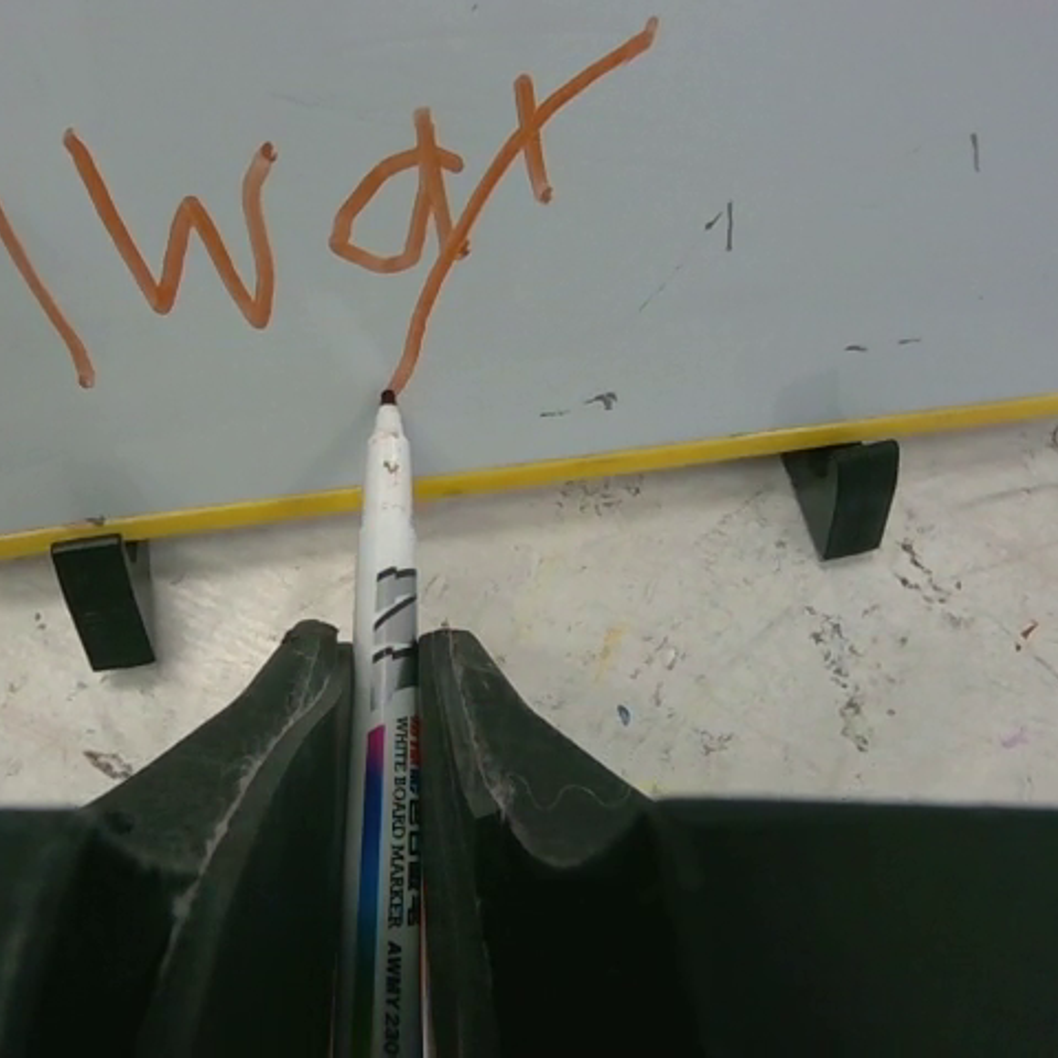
To get the black foot clip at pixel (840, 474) more centred, should the arm rotate the camera a bit right?
(A) no
(B) yes
Answer:
B
Starting from the middle of the photo, should the arm slide left or right to avoid the black foot clip?
(A) left
(B) right
Answer:
A
